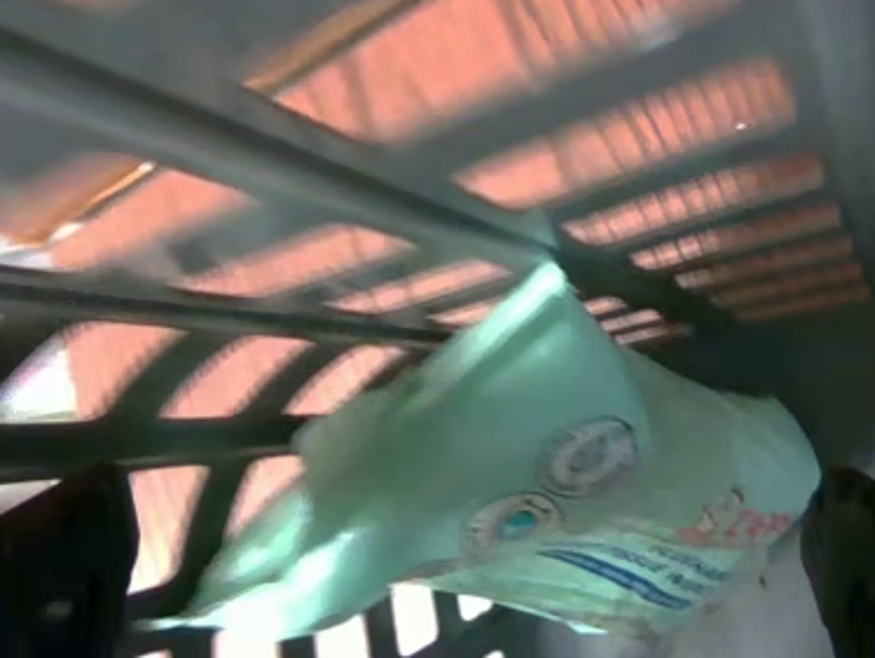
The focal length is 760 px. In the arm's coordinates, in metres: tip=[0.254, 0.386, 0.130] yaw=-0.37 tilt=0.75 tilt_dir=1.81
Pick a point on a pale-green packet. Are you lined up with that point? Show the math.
Pale-green packet: pixel (576, 483)
Spot straight below the gripper: (473, 501)
Error right in the picture ≈ 0.011 m
Error up in the picture ≈ 0.002 m
Picture right, in the arm's axes = (cos(yaw), sin(yaw)) = (cos(-0.37), sin(-0.37)) = (0.932, -0.362)
Picture up, in the arm's axes = (-sin(yaw), cos(yaw)) = (0.362, 0.932)
Move = error right · picture right + error up · picture up = 0.011 · (0.932, -0.362) + 0.002 · (0.362, 0.932) = (0.011, -0.002) m
New position = tip + move = (0.254, 0.386) + (0.011, -0.002) = (0.265, 0.384) m
Length of the move = √(0.011² + (-0.002)²) = 0.011 m
Lined up (within 0.02 m)? 0.011 < 0.02, so yes
